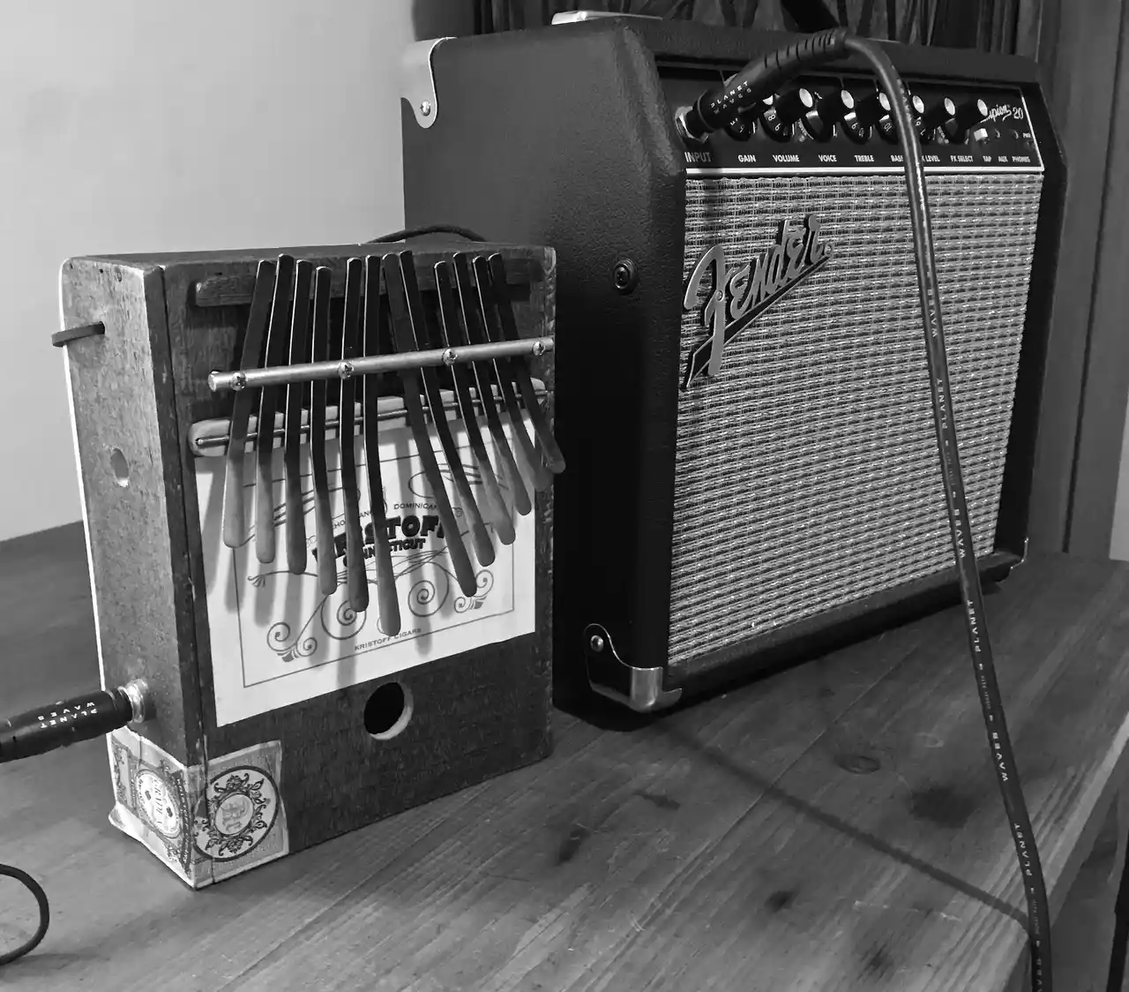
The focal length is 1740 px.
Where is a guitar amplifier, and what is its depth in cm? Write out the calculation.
Location: (752, 327)
Edge pixels: (645, 23), (859, 633)
Apparent size = √((859 − 645)² + (633 − 23)²) = 646 px
True size ≈ 34.0 cm
Depth = focal length × true size / apparent size = 1740 × 34.0 / 646 = 91.6 cm
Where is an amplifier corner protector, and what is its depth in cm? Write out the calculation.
Location: (624, 676)
Edge pixels: (584, 644), (666, 709)
Apparent size = √((666 − 584)² + (709 − 644)²) = 105 px
True size ≈ 5.4 cm
Depth = focal length × true size / apparent size = 1740 × 5.4 / 105 = 89.5 cm
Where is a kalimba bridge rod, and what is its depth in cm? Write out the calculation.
Location: (377, 365)
Edge pixels: (208, 382), (553, 345)
Apparent size = √((553 − 208)² + (382 − 345)²) = 347 px
True size ≈ 15.0 cm
Depth = focal length × true size / apparent size = 1740 × 15.0 / 347 = 75.2 cm
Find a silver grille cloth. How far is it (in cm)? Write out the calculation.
Location: (841, 400)
Edge pixels: (689, 665), (946, 176)
Apparent size = √((946 − 689)² + (665 − 176)²) = 552 px
True size ≈ 30.2 cm
Depth = focal length × true size / apparent size = 1740 × 30.2 / 552 = 95.2 cm
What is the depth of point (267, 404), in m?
0.73
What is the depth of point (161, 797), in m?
0.78
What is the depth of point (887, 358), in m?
0.97
